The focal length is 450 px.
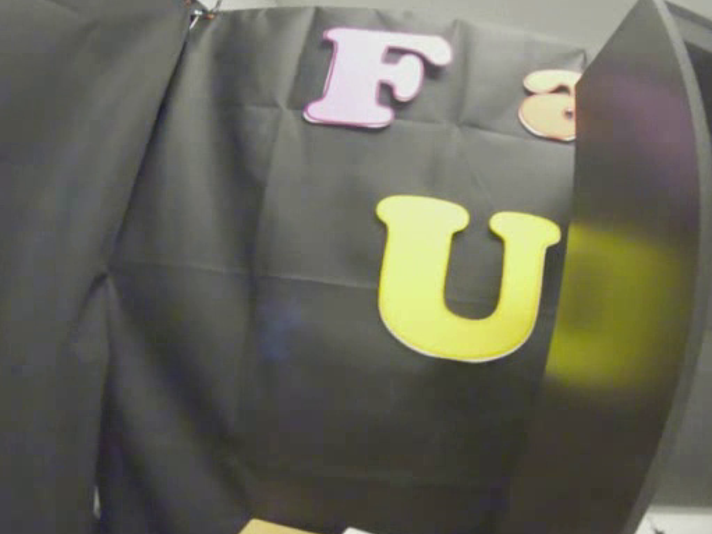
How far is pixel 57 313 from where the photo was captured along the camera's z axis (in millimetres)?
728

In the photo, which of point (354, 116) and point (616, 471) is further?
point (354, 116)

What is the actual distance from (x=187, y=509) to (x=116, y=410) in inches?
11.52

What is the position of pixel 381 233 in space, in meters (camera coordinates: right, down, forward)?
(0.049, -0.075, 0.871)

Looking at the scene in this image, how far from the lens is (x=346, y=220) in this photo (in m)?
0.88

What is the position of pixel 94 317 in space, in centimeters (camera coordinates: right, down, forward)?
(-56.1, 9.5, 83.5)

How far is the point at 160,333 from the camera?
85.3 centimetres

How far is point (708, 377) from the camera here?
13.77 inches

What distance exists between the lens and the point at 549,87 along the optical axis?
2.996 ft

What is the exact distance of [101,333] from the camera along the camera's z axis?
33.15 inches

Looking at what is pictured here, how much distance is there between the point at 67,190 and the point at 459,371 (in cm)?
87.0

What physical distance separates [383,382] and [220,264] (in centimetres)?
42.0

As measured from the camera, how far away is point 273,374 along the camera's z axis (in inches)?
32.88

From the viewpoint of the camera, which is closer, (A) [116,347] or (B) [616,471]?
(B) [616,471]

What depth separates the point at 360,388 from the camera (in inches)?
32.11

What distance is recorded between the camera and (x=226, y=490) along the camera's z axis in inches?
32.31

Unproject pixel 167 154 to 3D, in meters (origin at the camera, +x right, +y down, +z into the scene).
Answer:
(-0.409, -0.306, 0.913)

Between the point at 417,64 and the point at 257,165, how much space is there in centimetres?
45.5

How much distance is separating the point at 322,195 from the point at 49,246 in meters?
0.55

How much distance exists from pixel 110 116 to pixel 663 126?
0.98 metres
